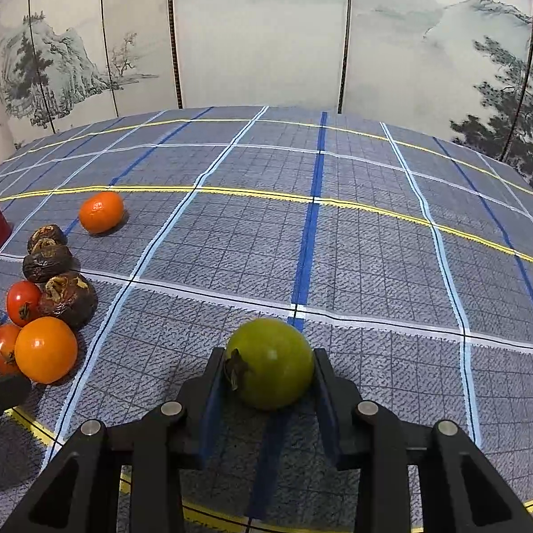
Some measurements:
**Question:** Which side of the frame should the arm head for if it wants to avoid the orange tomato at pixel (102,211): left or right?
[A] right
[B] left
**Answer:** A

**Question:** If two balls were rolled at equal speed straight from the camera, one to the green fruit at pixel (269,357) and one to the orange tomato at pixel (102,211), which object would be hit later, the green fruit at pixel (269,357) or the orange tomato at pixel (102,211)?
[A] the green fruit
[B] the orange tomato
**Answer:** B

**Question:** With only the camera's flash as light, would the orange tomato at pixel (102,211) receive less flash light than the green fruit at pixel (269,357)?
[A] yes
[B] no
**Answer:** A

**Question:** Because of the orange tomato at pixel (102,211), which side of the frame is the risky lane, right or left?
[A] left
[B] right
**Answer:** A

